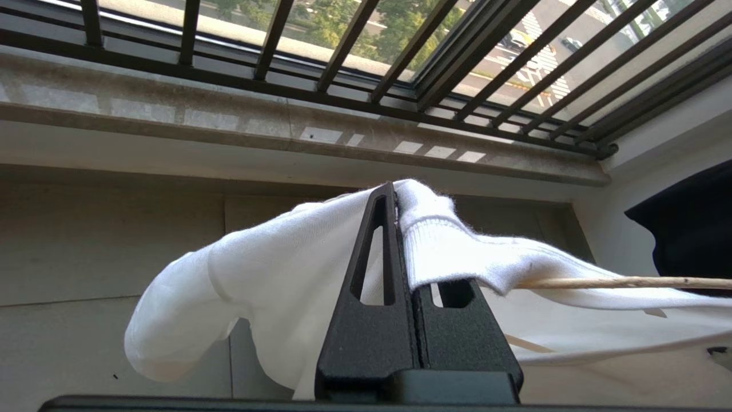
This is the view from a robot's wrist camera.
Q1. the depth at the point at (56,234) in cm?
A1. 75.5 cm

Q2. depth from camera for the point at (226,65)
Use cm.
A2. 70.6 cm

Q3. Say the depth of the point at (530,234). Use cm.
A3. 144.4 cm

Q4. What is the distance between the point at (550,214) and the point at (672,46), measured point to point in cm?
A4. 76.1 cm

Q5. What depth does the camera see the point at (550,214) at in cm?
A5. 154.5 cm

